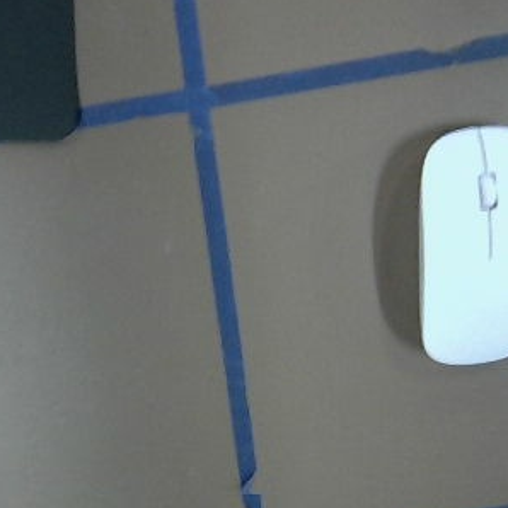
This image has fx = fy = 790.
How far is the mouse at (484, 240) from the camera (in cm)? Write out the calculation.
Real size ≈ 11.2 cm
Edges: (484, 127), (484, 362)
Apparent size = 362 - 127 = 235 px
Distance = focal length * real size / apparent size = 790 * 11.2 / 235 = 37.7 cm
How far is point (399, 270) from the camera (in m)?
0.384
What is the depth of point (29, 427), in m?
0.409
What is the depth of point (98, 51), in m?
0.358
